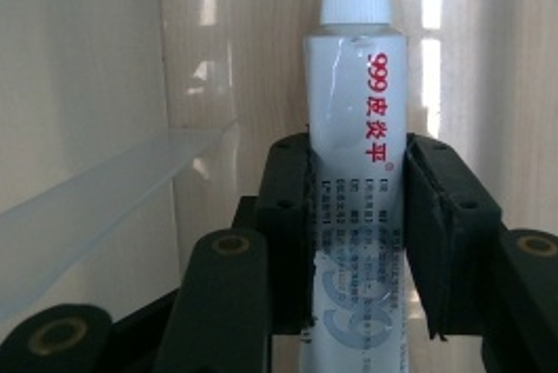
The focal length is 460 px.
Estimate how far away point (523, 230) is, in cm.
7.4
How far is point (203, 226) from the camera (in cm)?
13.7
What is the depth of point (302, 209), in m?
0.075
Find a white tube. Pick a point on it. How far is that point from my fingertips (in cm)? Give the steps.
Where the fingertips would meet: pixel (355, 169), depth ~ 11.2 cm
White tube: pixel (354, 49), depth ~ 8.9 cm
Forward = object depth - fingertip depth = 8.9 - 11.2 = -2.3 cm
Right of the fingertips ~ -0.2 cm
Down from the fingertips ~ -2.5 cm
Distance = sqrt(forward**2 + right**2 + down**2) = sqrt((-2.3)**2 + (-0.2)**2 + (-2.5)**2) = 3.4 cm
